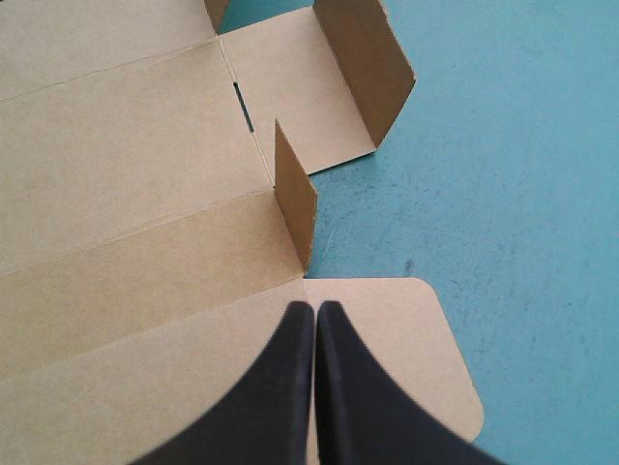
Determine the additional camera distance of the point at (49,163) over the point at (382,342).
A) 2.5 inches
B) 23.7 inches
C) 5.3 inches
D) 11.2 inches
A
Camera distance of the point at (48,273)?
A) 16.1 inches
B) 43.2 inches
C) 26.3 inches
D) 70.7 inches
A
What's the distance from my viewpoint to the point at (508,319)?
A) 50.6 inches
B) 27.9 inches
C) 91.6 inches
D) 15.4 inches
D
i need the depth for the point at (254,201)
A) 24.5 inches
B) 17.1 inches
B
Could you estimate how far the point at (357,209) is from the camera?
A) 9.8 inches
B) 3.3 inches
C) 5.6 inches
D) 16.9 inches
D
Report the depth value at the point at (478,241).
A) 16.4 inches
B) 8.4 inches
A
